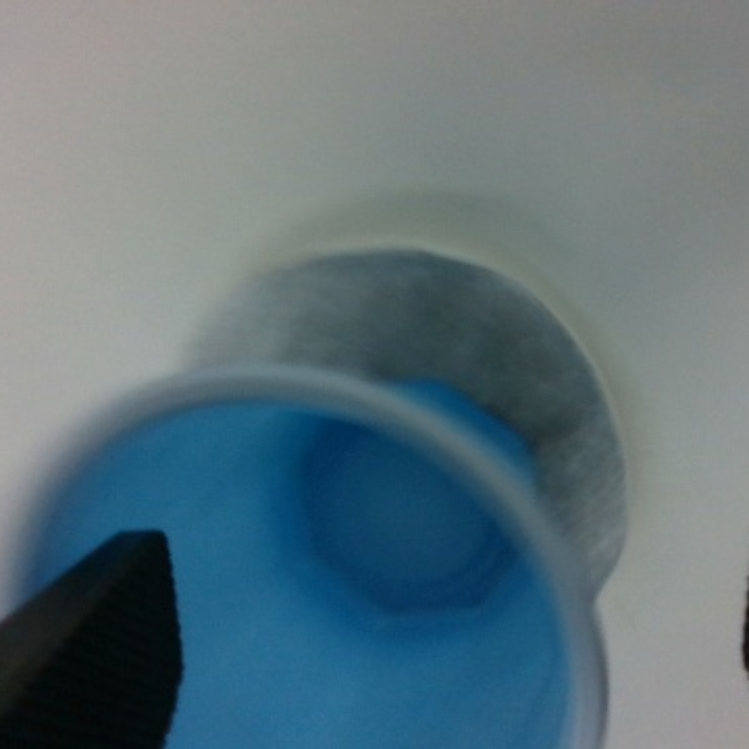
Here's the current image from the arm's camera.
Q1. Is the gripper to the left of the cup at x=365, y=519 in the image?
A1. nope

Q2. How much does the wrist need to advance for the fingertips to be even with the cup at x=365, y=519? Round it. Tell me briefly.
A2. 5 centimeters in the pointing direction.

